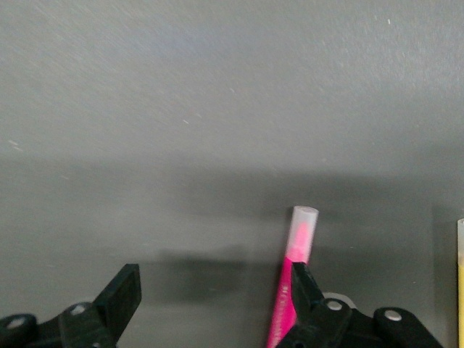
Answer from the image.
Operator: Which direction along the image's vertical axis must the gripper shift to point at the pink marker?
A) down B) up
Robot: B
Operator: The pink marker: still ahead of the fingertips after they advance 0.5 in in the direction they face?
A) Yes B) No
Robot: A
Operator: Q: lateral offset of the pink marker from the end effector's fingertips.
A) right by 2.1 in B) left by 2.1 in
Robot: A
